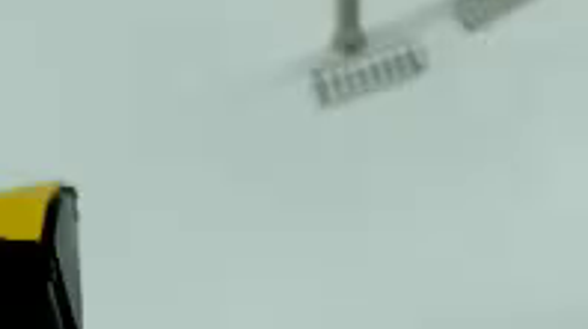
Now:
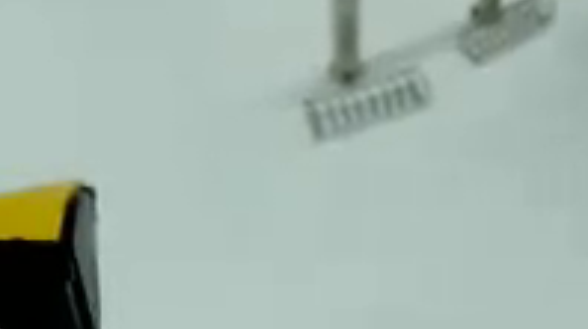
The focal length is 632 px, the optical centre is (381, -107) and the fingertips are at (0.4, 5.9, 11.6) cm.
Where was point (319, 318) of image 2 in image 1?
[329, 278]
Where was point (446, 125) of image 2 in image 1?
[445, 93]
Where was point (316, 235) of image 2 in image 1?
[324, 200]
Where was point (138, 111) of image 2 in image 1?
[149, 91]
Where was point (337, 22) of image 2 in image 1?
out of view
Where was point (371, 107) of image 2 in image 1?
[373, 75]
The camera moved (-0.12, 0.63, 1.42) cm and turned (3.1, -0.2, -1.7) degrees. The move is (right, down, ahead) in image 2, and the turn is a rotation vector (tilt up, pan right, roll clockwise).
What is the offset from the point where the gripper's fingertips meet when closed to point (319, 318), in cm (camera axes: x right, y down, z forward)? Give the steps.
Same point in image 1: (329, 278)
Lens distortion: too large to triangulate
Depth ≈ 18.0 cm
Right of the camera ≈ -2.1 cm
Down from the camera ≈ 14.6 cm
Offset = (right, down, depth) - fingertips = (-2.1, 14.6, 18.0) - (0.4, 5.9, 11.6) = (-2.5, 8.7, 6.4) cm
Between the fingers? no
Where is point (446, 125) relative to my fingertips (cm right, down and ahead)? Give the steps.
Same point in image 1: (445, 93)
Lens distortion: too large to triangulate
Depth ≈ 25.4 cm
Right of the camera ≈ 2.8 cm
Down from the camera ≈ 9.8 cm
Offset = (right, down, depth) - fingertips = (2.8, 9.8, 25.4) - (0.4, 5.9, 11.6) = (2.4, 3.9, 13.8) cm
Between the fingers? no
